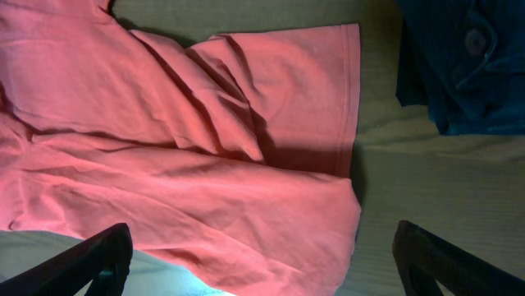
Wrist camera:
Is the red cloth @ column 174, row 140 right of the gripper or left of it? left
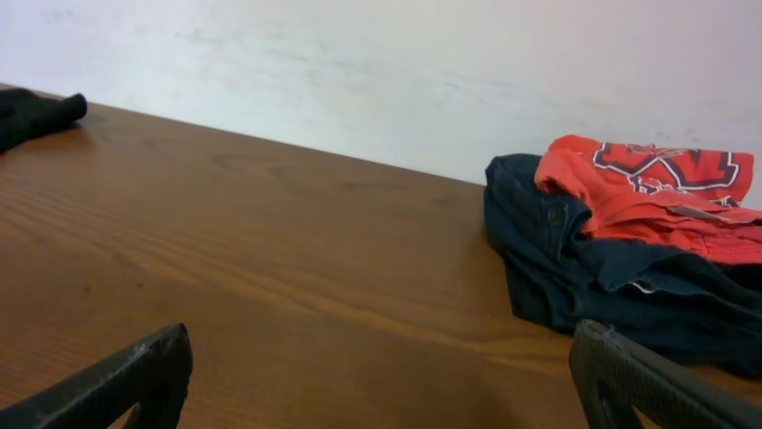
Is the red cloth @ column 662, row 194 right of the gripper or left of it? right
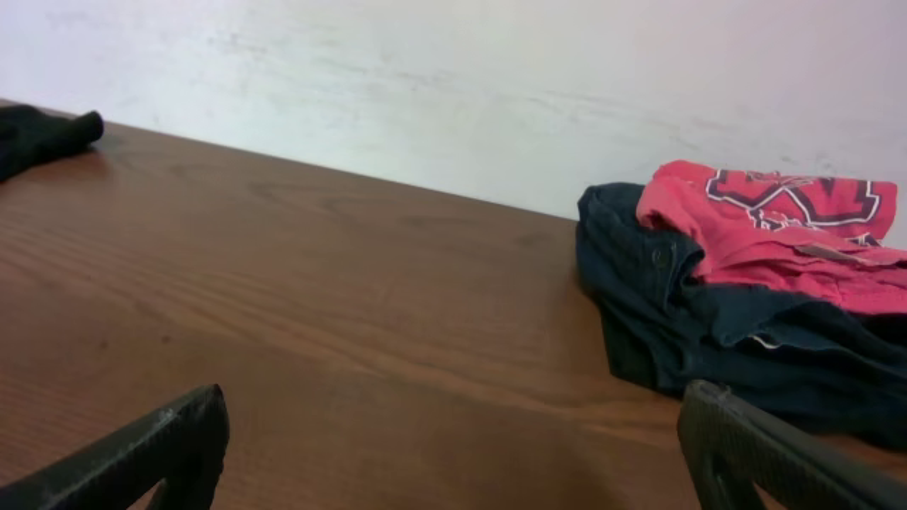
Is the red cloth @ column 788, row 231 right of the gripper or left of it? right
